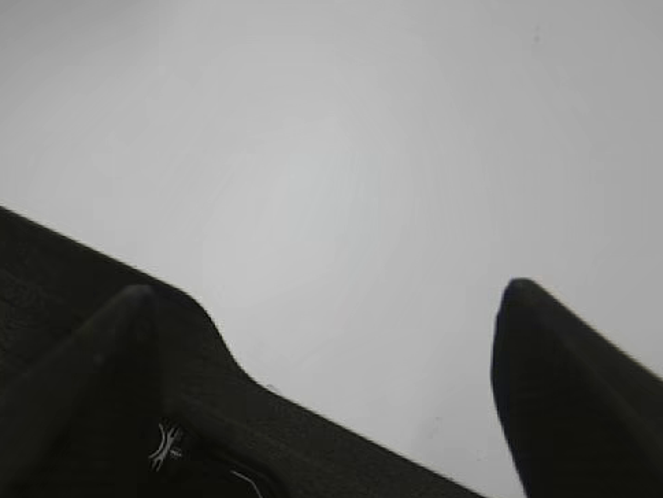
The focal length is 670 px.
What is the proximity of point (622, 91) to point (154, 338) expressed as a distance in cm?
31.2

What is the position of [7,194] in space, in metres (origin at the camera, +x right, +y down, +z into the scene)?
(-0.167, -0.029, 0.350)

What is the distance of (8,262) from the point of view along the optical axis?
102.9 centimetres

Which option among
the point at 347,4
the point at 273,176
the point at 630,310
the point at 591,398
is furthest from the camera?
the point at 347,4

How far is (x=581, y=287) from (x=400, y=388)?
9.8 cm

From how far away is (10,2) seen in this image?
38.6cm

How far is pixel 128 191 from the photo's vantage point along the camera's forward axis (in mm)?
347

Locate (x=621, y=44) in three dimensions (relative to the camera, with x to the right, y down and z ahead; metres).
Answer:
(0.157, -0.111, 0.359)

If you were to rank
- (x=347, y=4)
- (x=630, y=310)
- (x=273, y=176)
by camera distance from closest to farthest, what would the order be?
(x=630, y=310)
(x=273, y=176)
(x=347, y=4)

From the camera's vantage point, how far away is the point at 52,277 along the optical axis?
1.020m

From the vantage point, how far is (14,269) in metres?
1.026

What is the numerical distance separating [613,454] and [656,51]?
338 millimetres

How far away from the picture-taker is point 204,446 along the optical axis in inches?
36.41

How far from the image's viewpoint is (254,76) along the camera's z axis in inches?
14.33

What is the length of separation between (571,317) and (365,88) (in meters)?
0.272

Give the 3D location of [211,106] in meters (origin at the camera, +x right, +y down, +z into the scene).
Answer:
(-0.065, -0.077, 0.360)

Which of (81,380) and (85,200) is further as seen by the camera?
(85,200)

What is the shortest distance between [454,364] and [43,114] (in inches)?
9.90

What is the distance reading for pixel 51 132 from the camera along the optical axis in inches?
14.15

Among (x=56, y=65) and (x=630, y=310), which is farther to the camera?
(x=56, y=65)

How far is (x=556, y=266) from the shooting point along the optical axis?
0.324 metres

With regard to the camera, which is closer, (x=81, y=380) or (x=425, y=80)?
(x=81, y=380)

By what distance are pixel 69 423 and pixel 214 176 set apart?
0.889 ft
